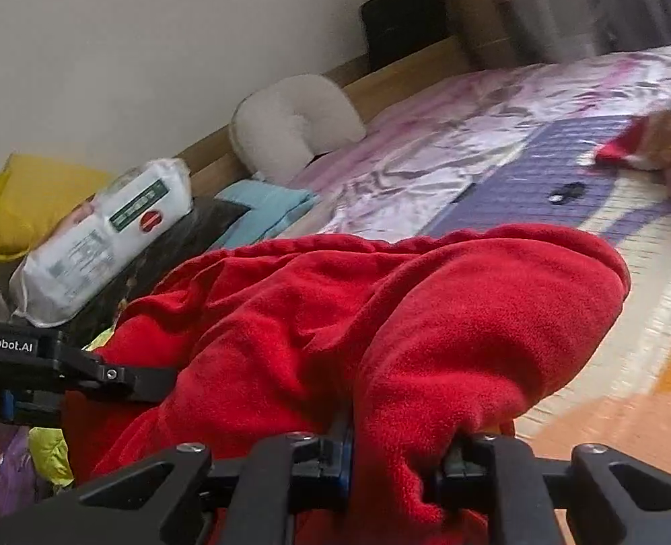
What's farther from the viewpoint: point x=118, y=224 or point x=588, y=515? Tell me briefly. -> Point x=118, y=224 is deeper.
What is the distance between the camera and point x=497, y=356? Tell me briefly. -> 121mm.
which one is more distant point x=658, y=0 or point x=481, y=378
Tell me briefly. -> Point x=658, y=0 is further.
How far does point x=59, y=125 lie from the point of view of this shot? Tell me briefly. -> Its depth is about 1195mm.
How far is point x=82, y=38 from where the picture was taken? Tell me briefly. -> Point x=82, y=38 sits about 1204mm away.
